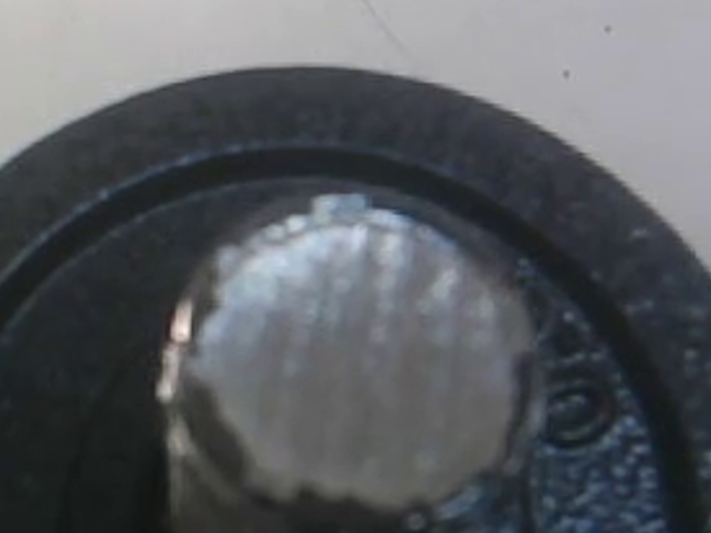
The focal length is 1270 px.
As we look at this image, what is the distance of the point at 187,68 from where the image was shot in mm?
349

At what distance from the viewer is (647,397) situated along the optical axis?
98mm

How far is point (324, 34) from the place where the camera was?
0.295m

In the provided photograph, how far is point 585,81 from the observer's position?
0.767 ft

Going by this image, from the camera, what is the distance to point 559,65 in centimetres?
23.8

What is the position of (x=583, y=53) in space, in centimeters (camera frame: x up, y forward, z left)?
(3.9, 23.3, -4.1)

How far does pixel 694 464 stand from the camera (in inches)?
3.79

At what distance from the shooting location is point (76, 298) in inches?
3.69

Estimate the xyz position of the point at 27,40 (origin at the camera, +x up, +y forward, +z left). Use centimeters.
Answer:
(7.9, 43.3, 11.4)

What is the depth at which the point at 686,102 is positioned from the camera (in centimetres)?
21.7

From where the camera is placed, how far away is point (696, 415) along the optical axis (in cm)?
9.7
